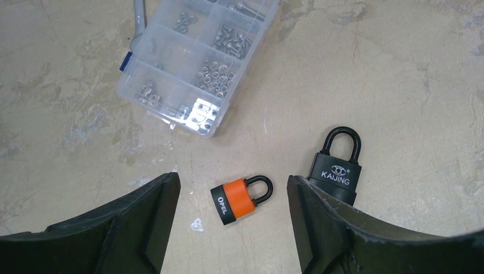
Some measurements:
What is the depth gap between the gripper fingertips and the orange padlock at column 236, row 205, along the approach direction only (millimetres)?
Roughly 53 millimetres.
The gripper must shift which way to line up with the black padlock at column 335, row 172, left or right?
Right.
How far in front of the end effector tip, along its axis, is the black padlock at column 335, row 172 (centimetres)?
Roughly 7.3 centimetres.
